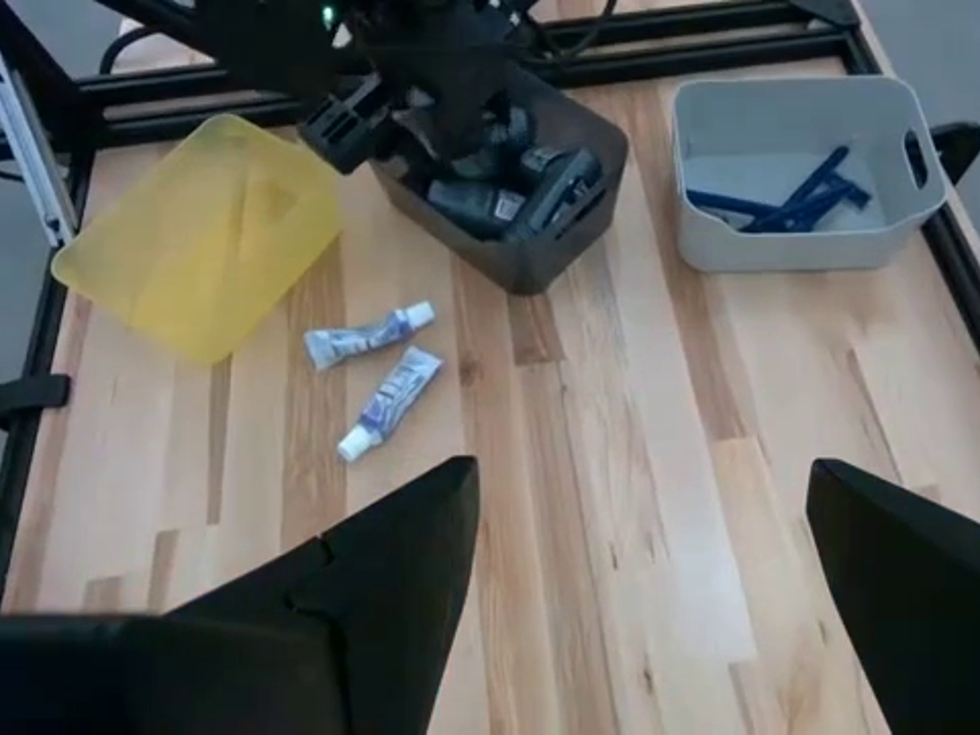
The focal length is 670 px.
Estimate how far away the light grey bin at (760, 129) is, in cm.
53.2
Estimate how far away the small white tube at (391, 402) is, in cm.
49.0
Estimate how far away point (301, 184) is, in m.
0.56
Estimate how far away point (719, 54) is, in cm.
64.1
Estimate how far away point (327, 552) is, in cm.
7.2
